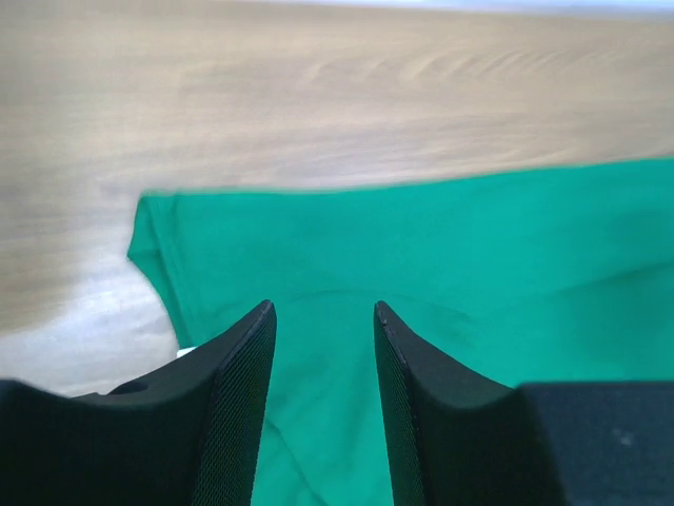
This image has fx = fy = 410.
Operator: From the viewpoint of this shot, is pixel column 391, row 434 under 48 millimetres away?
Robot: no
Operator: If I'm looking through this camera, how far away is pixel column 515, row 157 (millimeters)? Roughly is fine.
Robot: 361 millimetres
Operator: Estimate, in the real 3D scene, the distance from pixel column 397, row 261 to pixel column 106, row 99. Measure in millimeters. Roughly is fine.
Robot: 228 millimetres
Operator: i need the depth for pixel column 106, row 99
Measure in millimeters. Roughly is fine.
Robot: 262 millimetres
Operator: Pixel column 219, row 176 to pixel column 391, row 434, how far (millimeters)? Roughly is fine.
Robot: 234 millimetres
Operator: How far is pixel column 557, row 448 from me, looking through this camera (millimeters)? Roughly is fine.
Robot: 30 millimetres
